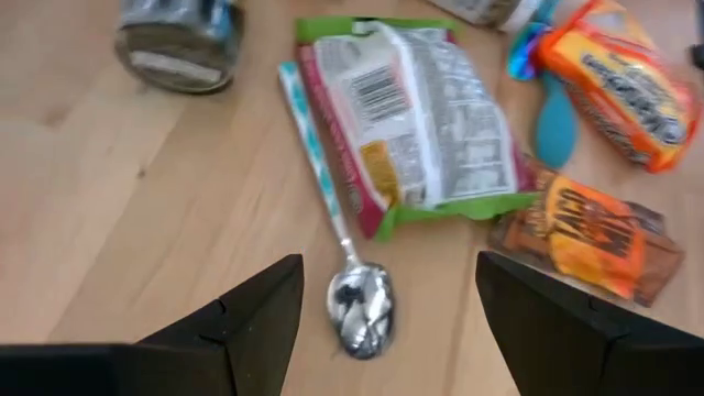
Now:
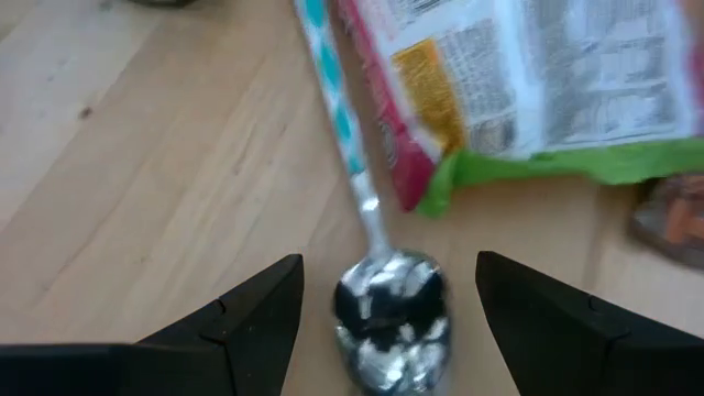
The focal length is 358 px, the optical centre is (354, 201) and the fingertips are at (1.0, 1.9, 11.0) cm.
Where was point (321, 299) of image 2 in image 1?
[316, 295]
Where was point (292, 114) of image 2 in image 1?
[288, 174]
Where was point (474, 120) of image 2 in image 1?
[405, 187]
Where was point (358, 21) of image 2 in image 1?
[334, 119]
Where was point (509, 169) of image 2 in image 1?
[425, 214]
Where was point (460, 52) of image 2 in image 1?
[398, 149]
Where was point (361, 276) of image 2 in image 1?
[341, 278]
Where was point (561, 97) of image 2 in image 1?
[450, 172]
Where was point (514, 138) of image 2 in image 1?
[426, 196]
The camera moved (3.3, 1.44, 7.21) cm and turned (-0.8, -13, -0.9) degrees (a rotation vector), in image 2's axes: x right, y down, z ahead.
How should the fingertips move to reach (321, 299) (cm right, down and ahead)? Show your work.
Same point in image 1: (316, 295)
Lens distortion: small
Without the rotation = (316, 295) rotated by (0.8, 13, 0.9) degrees = (396, 290)
Shift in x = 396 - 321 = 75 px
Pixels from centre = 396 - 354 = 42 px
Depth = (focal length * move right - pixels from centre * move ahead) / shift = (358 * 3.3 - 42 * 7.21) / 75 = (1181.4 - 302.82) / 75 = 878.58 / 75 = 11.7 cm
Right of the camera = (x - centre x) * depth / focal length = (321 - 354) * 11.7 / 358 = -1.1 cm
Down from the camera = (y - centre y) * depth / focal length = (299 - 201) * 11.7 / 358 = 3.2 cm
From the fingertips = (right, down, depth) - fingertips = (-1.1, 3.2, 11.7) - (1.0, 1.9, 11.0) = (-2.1, 1.3, 0.7) cm
Is that point where the fingertips would close? maybe
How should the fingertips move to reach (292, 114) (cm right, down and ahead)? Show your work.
Same point in image 1: (288, 174)
Lens distortion: small
Without the rotation = (288, 174) rotated by (0.8, 13, 0.9) degrees = (370, 169)
Shift in x = 370 - 292 = 78 px
Pixels from centre = 370 - 354 = 16 px
Depth = (focal length * move right - pixels from centre * move ahead) / shift = (358 * 3.3 - 16 * 7.21) / 78 = (1181.4 - 115.36) / 78 = 1066.04 / 78 = 13.7 cm
Right of the camera = (x - centre x) * depth / focal length = (292 - 354) * 13.7 / 358 = -2.4 cm
Down from the camera = (y - centre y) * depth / focal length = (114 - 201) * 13.7 / 358 = -3.3 cm
From the fingertips = (right, down, depth) - fingertips = (-2.4, -3.3, 13.7) - (1.0, 1.9, 11.0) = (-3.4, -5.2, 2.7) cm
Is that point where the fingertips would close? no
